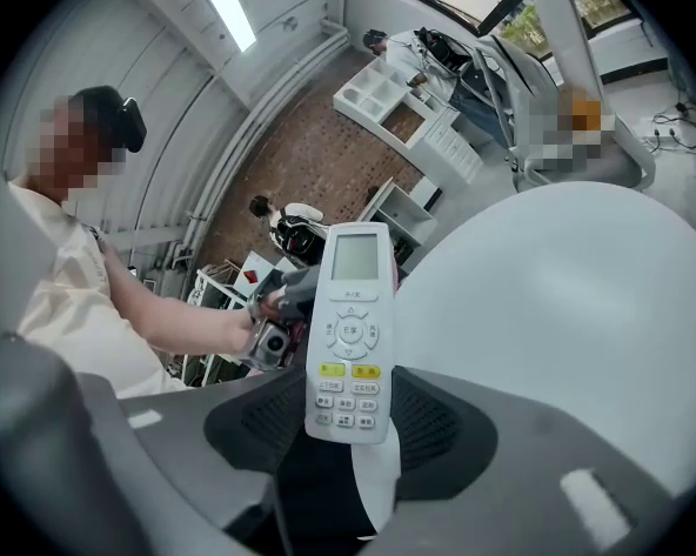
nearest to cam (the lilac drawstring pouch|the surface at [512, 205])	Not found
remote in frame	Yes
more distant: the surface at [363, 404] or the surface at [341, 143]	surface at [341, 143]
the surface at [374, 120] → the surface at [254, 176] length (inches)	67
